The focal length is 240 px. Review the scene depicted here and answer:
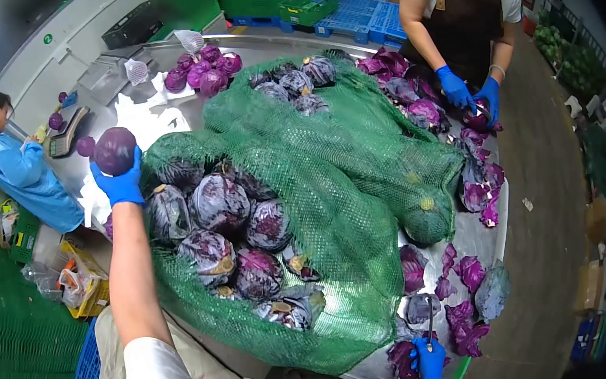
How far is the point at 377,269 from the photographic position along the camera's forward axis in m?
0.485

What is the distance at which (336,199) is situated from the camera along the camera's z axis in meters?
0.489

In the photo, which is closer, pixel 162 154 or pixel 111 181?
pixel 111 181

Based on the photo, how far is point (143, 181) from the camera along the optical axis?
0.495 m

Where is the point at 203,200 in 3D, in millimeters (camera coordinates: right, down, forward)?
(-185, 21, 429)

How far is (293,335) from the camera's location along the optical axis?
39.8 cm

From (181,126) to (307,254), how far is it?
70.5 centimetres

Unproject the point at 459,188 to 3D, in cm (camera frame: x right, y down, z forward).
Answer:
(44.6, -0.3, 58.3)

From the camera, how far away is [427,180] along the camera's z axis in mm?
536

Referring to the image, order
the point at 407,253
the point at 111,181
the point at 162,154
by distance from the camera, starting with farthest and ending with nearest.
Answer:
the point at 407,253
the point at 162,154
the point at 111,181

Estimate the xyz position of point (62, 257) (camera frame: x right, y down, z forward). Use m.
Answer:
(-2.065, 0.621, 1.260)

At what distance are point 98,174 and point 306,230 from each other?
1.435 ft

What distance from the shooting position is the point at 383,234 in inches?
19.12

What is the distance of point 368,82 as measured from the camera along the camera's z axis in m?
0.777

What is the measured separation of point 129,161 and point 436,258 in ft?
2.552

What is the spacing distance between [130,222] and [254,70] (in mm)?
635

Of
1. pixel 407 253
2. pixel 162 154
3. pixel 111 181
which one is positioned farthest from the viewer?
pixel 407 253

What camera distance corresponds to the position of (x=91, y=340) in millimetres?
987

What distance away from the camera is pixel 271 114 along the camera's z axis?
2.073 ft

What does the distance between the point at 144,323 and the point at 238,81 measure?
72.7 cm

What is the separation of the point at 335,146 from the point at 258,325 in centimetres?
41.6

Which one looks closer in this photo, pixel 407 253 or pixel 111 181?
pixel 111 181
